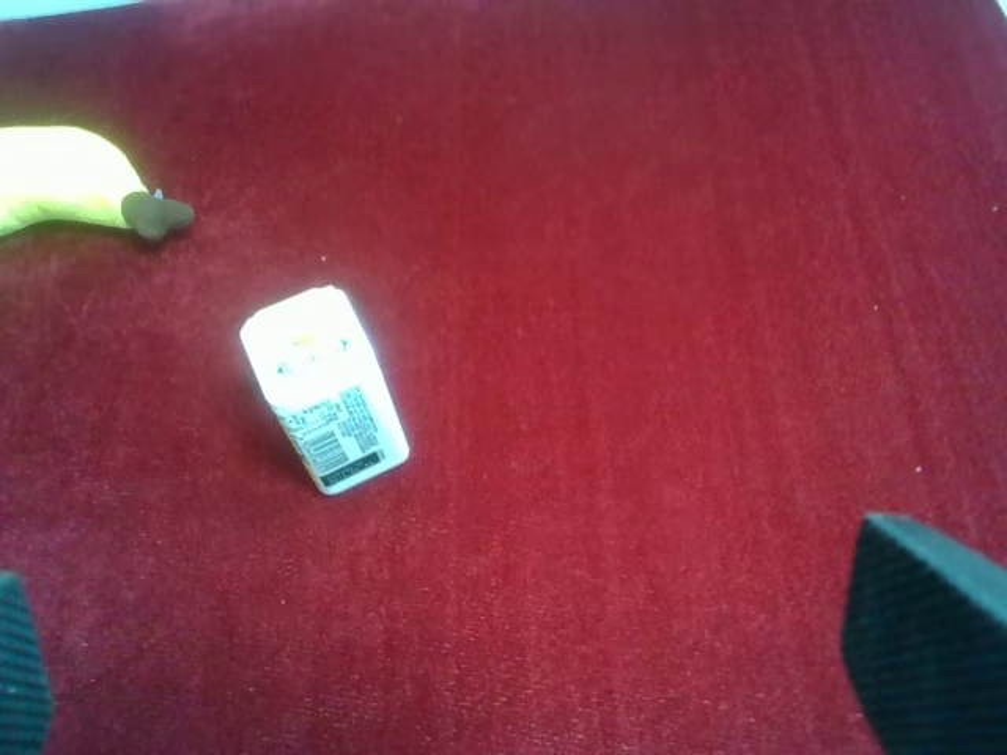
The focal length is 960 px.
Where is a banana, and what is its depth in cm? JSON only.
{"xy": [60, 172], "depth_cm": 48.4}
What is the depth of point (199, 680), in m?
0.37
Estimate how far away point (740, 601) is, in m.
0.37
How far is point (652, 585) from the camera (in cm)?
37.5
